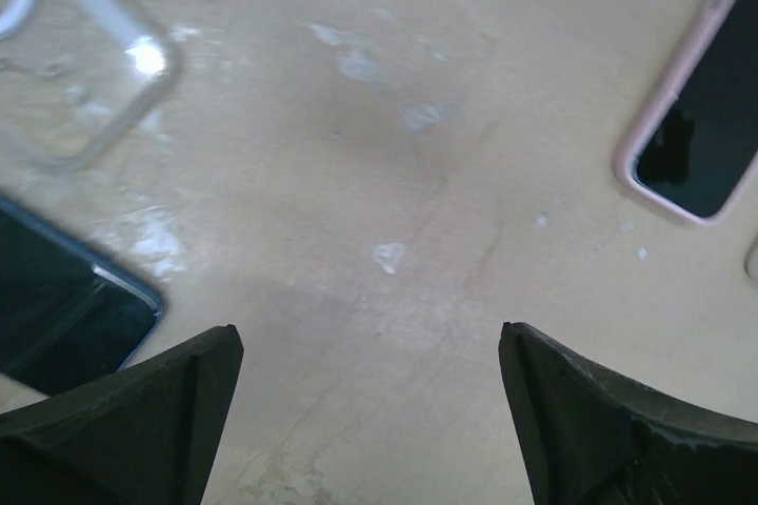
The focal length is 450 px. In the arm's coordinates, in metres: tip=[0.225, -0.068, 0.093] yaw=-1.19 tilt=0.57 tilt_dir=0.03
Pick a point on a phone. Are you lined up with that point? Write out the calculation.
Phone: pixel (755, 42)
Spot straight below the gripper: (342, 257)
Error right in the picture ~ 0.206 m
Error up in the picture ~ 0.105 m
Picture right, in the arm's axes = (cos(yaw), sin(yaw)) = (cos(-1.19), sin(-1.19)) = (0.372, -0.928)
Picture up, in the arm's axes = (-sin(yaw), cos(yaw)) = (0.928, 0.372)
Move = error right * picture right + error up * picture up = 0.206 * (0.372, -0.928) + 0.105 * (0.928, 0.372) = (0.174, -0.152) m
Target = tip + move = (0.225, -0.068) + (0.174, -0.152) = (0.399, -0.220) m
Length of the move = sqrt(0.174**2 + (-0.152)**2) = 0.231 m
Lined up (within 0.02 m)? 0.231 >= 0.02, so no
